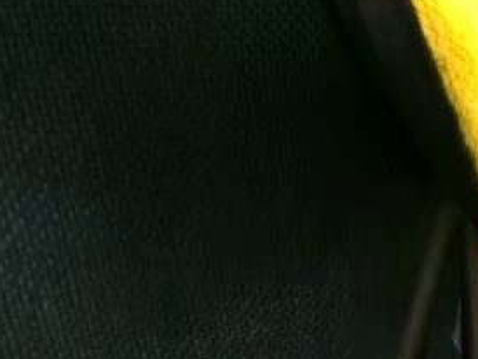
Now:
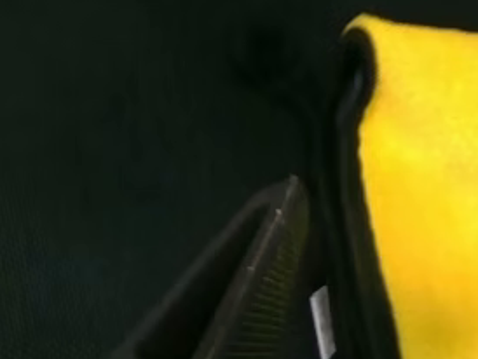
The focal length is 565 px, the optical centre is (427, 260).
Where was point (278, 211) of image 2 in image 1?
on the gripper
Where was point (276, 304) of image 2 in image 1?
on the gripper
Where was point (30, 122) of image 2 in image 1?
out of view
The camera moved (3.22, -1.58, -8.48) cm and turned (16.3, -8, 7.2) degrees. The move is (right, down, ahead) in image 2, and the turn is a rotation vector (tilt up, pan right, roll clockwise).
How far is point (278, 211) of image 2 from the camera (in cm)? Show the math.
In image 1: it moves with the camera, so can't triangulate
Depth by eye ~ 11.1 cm
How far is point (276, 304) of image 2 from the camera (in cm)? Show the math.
In image 1: it moves with the camera, so can't triangulate
Depth by eye ~ 10.6 cm
